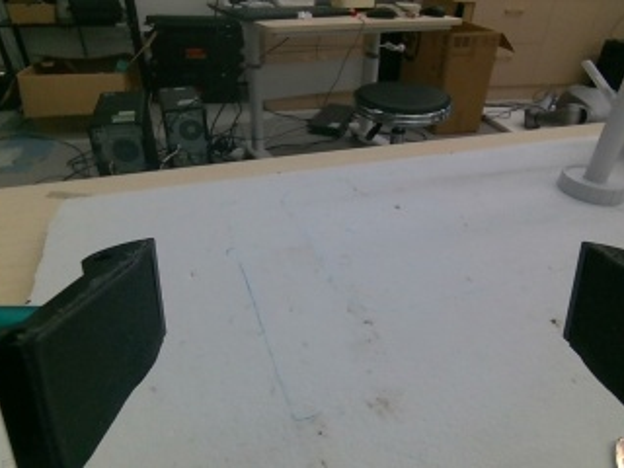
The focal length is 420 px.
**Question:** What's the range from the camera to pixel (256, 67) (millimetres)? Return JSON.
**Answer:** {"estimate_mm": 1734}

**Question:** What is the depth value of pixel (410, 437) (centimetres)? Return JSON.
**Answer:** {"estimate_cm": 19.4}

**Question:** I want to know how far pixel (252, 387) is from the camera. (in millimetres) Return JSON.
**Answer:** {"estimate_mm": 215}

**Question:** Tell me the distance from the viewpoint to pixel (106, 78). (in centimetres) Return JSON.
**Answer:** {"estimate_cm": 219.6}

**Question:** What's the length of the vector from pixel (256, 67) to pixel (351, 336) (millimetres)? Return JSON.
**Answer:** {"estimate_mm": 1682}

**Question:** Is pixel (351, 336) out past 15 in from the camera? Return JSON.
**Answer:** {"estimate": false}

